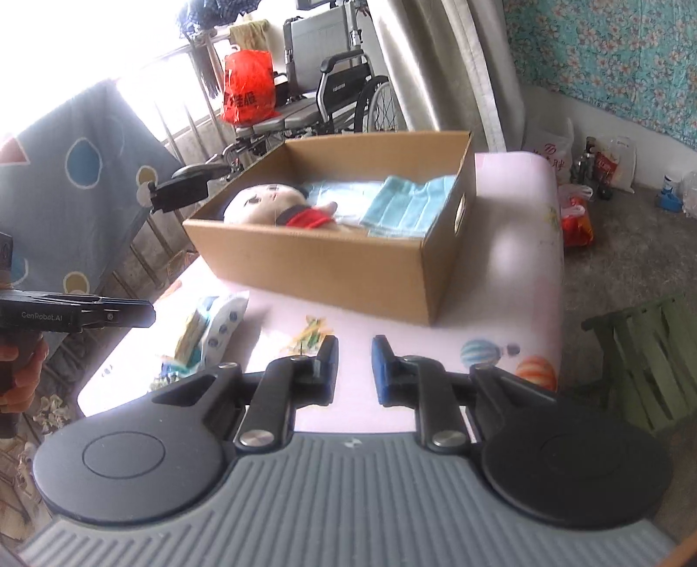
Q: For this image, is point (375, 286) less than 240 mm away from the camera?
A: no
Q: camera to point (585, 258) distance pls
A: 1000 mm
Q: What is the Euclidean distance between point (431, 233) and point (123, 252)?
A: 1603 mm
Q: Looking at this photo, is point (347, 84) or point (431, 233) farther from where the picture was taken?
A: point (347, 84)
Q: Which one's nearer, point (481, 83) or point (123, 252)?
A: point (481, 83)
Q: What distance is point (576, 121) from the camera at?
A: 1158 mm
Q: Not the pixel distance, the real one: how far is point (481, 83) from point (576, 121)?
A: 799 mm
